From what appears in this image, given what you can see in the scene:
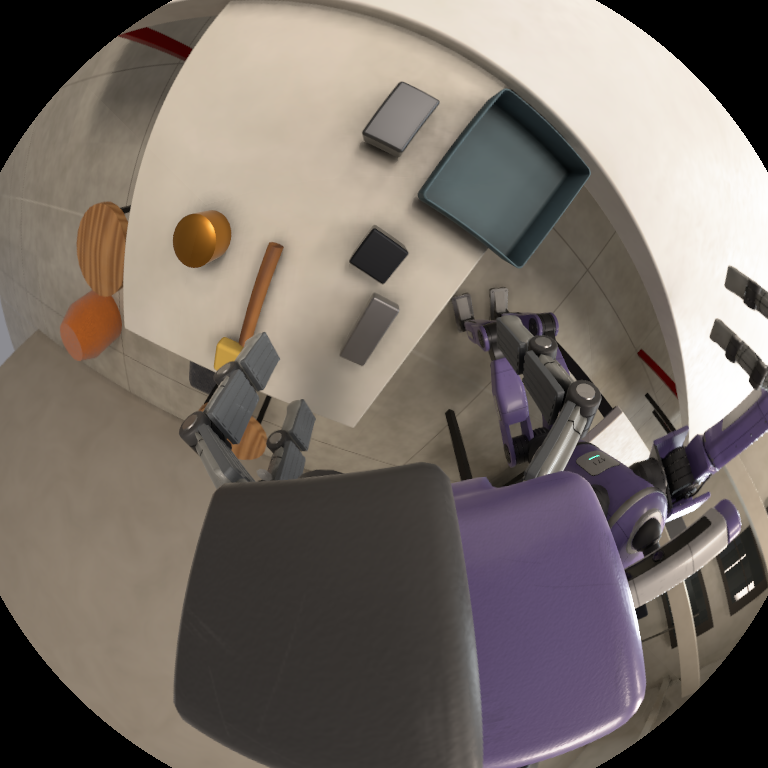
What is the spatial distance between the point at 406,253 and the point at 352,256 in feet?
0.237

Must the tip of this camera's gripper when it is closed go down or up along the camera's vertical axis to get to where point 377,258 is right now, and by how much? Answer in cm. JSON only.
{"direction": "up", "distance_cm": 15.0}

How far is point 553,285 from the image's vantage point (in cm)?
116.3

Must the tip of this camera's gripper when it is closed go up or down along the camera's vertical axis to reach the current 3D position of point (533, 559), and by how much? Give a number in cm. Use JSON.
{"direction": "down", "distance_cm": 4.3}

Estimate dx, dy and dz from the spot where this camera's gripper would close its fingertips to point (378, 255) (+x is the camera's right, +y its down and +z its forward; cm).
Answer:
(-1.1, -15.4, 16.9)

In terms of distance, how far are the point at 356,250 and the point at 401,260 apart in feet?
0.203

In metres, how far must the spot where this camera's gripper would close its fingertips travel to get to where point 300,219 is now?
0.321

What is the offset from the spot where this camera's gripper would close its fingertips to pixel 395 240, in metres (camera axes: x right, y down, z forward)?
(0.012, -0.184, 0.179)

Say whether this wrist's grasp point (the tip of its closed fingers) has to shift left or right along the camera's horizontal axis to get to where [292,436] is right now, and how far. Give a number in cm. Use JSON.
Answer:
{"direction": "left", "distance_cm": 6.0}

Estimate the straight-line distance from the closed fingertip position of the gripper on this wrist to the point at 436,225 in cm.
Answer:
30.4

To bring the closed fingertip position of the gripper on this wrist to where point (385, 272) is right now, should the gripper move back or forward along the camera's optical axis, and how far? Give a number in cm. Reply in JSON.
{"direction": "forward", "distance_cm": 18.5}

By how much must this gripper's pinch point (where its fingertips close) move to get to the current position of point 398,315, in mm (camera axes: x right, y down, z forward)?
(21, -101, 291)

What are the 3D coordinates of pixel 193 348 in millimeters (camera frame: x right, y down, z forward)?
(-413, -77, 466)

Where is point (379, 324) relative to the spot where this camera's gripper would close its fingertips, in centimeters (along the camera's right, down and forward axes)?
(-1.1, -8.1, 27.5)

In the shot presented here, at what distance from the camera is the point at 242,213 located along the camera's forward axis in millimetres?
314

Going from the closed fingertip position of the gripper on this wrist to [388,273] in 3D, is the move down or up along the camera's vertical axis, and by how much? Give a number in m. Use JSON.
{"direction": "up", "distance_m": 0.134}

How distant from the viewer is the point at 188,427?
8.4 cm

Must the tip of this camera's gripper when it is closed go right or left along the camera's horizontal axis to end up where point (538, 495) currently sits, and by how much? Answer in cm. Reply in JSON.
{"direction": "right", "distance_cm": 2.2}

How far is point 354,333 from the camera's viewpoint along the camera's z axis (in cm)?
43.7

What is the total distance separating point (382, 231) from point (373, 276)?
6.6cm
